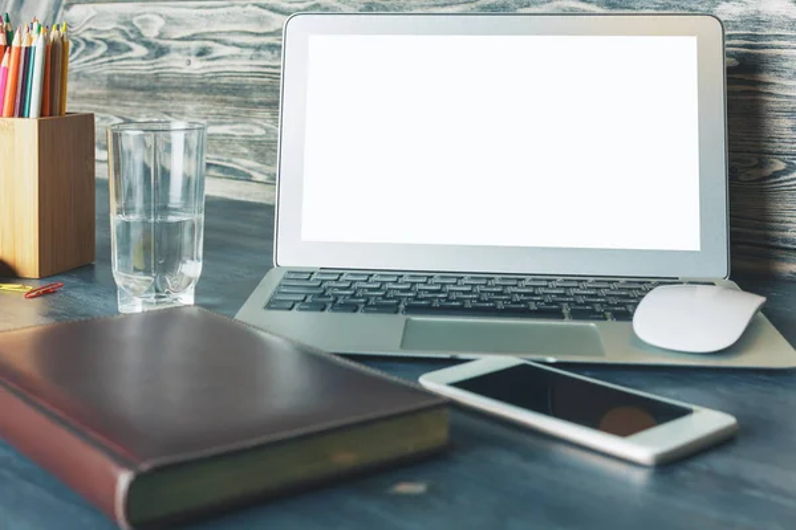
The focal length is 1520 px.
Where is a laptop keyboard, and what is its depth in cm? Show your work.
Pixel: (464, 294)
Edge pixels: (273, 294), (711, 282)
Apparent span = √((711 − 273)² + (294 − 282)²) = 438 px
True span ≈ 28.1 cm
Depth = focal length × true span / apparent span = 1520 × 28.1 / 438 = 97.5 cm
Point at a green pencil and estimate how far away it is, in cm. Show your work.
Pixel: (29, 74)
Edge pixels: (25, 117), (35, 25)
Apparent span = √((35 − 25)² + (117 − 25)²) = 93 px
True span ≈ 6.5 cm
Depth = focal length × true span / apparent span = 1520 × 6.5 / 93 = 106.2 cm
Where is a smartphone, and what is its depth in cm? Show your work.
Pixel: (584, 410)
Edge pixels: (422, 375), (730, 436)
Apparent span = √((730 − 422)² + (436 − 375)²) = 314 px
True span ≈ 16.2 cm
Depth = focal length × true span / apparent span = 1520 × 16.2 / 314 = 78.4 cm
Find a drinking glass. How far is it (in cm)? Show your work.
Pixel: (155, 212)
Edge pixels: (154, 308), (157, 122)
Apparent span = √((157 − 154)² + (308 − 122)²) = 186 px
True span ≈ 12.1 cm
Depth = focal length × true span / apparent span = 1520 × 12.1 / 186 = 98.9 cm
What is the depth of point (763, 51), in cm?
111.8
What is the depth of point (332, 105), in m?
1.071
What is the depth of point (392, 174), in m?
1.063
